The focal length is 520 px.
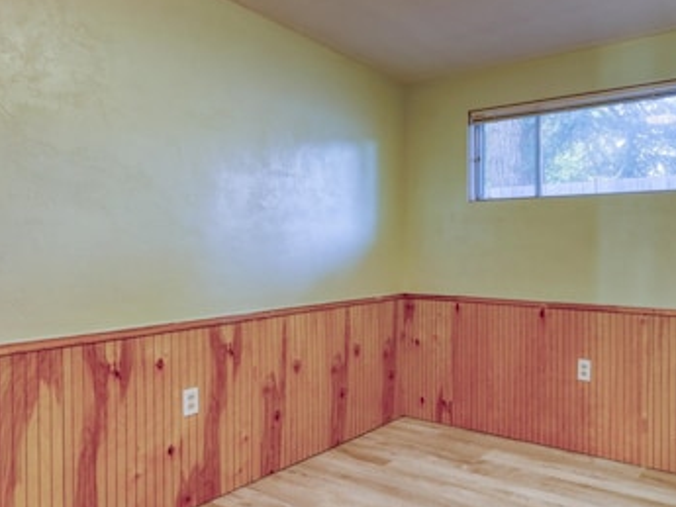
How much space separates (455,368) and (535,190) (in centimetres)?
129

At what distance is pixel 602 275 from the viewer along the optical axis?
2.70m

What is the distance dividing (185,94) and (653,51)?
93.2 inches

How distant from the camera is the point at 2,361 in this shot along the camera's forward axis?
6.72 feet

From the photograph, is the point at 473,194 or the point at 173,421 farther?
the point at 473,194

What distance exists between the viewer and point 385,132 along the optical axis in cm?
356

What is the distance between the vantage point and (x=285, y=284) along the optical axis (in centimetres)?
295

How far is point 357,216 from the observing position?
3.36 meters

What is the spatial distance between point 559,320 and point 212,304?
1900 mm

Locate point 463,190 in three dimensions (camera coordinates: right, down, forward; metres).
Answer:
(0.86, -0.42, 3.37)

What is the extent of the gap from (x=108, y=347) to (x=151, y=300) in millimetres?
248

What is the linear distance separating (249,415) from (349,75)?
2.08 metres

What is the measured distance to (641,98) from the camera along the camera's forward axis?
2.57 m

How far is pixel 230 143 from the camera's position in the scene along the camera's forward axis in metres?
2.68

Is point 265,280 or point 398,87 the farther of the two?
point 398,87

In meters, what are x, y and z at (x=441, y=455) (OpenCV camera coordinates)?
(0.61, 1.16, 2.91)

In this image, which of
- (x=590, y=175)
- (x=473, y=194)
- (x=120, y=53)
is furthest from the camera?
(x=473, y=194)

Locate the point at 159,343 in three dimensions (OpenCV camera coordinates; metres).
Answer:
(-0.72, 0.39, 2.44)

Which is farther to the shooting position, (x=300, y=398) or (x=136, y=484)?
(x=300, y=398)

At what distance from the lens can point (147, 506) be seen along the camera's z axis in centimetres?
240

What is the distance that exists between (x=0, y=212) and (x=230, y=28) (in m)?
1.29

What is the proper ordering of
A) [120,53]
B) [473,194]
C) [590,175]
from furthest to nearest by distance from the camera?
[473,194] > [590,175] > [120,53]

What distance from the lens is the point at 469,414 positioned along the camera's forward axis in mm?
3294
